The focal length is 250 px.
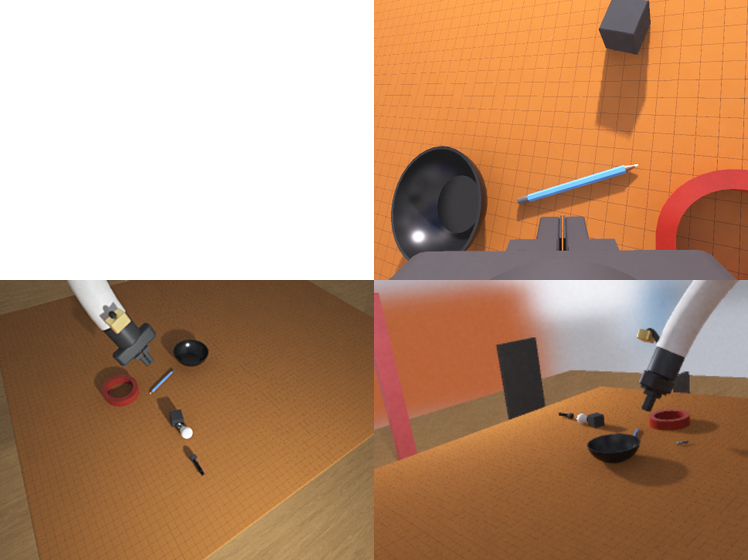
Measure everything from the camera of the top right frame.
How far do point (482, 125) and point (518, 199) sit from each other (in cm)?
9.8

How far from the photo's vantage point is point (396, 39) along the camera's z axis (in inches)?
14.95

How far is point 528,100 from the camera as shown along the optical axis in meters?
0.27

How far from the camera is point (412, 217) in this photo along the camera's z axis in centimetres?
26.6

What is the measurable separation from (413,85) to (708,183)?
1.200 ft

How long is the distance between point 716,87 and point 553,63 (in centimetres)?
15.3

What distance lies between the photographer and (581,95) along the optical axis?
0.800 ft

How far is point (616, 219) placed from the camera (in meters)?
0.21

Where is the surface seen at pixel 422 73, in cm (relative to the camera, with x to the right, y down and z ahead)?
(-18.8, -9.1, 34.0)

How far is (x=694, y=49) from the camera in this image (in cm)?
21.2

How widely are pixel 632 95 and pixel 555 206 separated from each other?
0.12 metres

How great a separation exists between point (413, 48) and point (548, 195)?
0.30 metres

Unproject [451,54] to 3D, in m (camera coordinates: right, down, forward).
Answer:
(-0.143, -0.113, 0.327)

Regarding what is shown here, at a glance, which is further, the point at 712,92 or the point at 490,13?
the point at 490,13

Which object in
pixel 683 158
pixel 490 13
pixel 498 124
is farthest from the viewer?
pixel 490 13

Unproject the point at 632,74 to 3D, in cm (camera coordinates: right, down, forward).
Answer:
(6.6, -6.1, 22.8)

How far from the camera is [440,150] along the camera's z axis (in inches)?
9.96

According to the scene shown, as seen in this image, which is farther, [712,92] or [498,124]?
[498,124]

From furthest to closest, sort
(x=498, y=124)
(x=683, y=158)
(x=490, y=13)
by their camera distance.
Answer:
(x=490, y=13)
(x=498, y=124)
(x=683, y=158)

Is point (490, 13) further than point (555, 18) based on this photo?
Yes

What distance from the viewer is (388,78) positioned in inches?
14.48

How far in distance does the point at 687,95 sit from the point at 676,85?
13mm

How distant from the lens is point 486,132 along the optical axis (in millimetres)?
279
